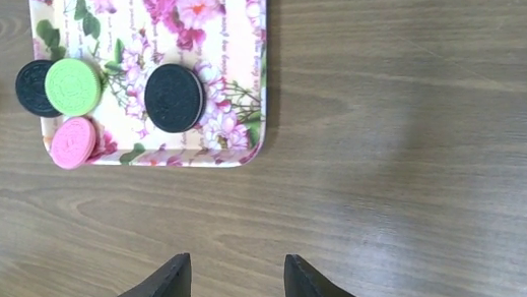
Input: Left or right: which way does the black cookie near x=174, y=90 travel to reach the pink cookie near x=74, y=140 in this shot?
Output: left
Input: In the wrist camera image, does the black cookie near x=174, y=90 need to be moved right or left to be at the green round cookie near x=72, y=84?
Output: left
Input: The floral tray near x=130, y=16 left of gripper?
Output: yes
